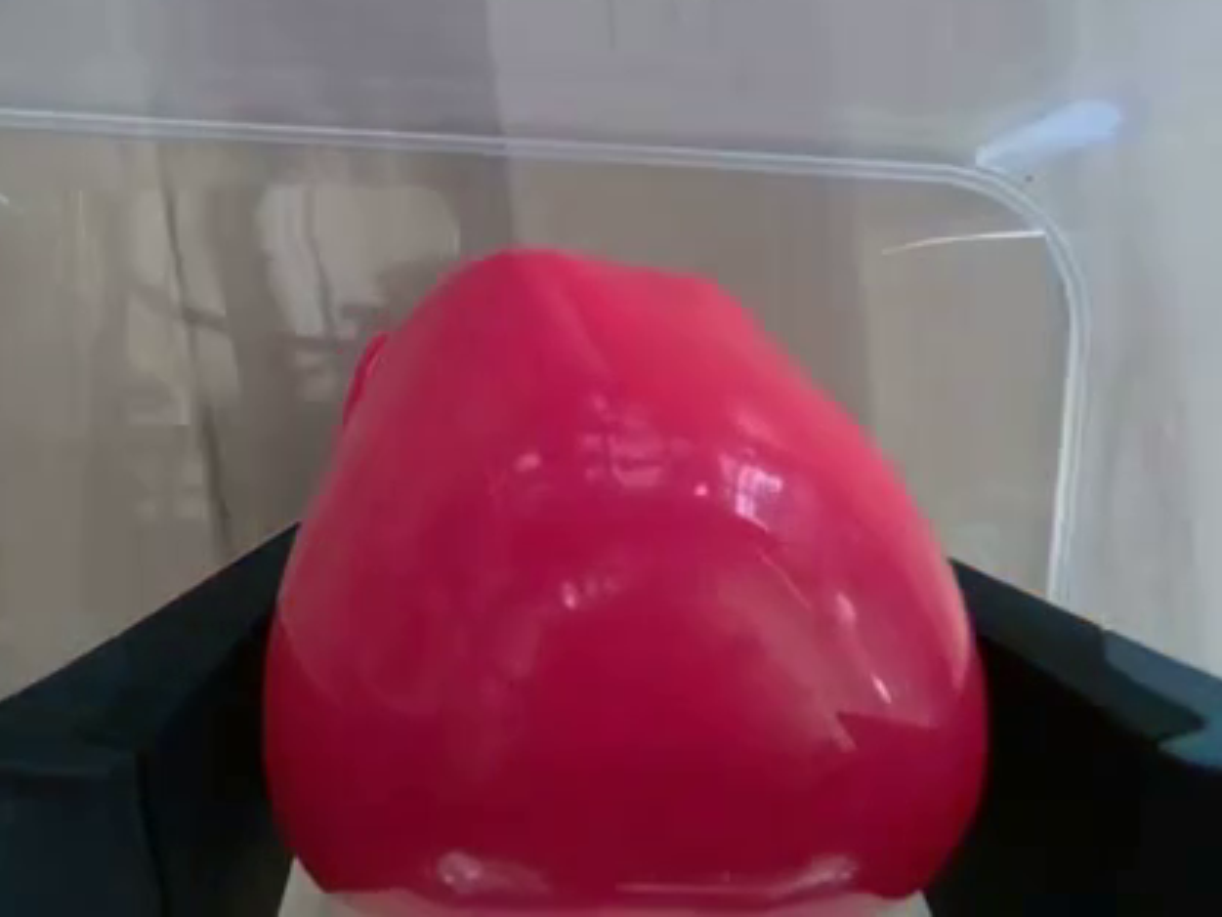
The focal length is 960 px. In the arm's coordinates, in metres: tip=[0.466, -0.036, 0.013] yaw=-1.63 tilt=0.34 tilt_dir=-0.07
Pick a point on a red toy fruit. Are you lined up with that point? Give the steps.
Red toy fruit: pixel (628, 593)
Spot straight below the gripper: (586, 558)
Gap right in the picture ≈ -0.001 m
Gap up in the picture ≈ 0.006 m (as if seen from straight overhead; perspective puts the point's pixel below the landing spot)
Picture right, in the arm's axes = (cos(yaw), sin(yaw)) = (cos(-1.63), sin(-1.63)) = (-0.059, -0.998)
Picture up, in the arm's axes = (-sin(yaw), cos(yaw)) = (0.998, -0.059)
Move = gap right × picture right + gap up × picture up = -0.001 × (-0.059, -0.998) + 0.006 × (0.998, -0.059) = (0.006, 0.001) m
Target = tip + move = (0.466, -0.036) + (0.006, 0.001) = (0.472, -0.035) m
Length of the move = √(0.006² + 0.001²) = 0.006 m
Lined up (within 0.02 m)? 0.006 < 0.02, so yes
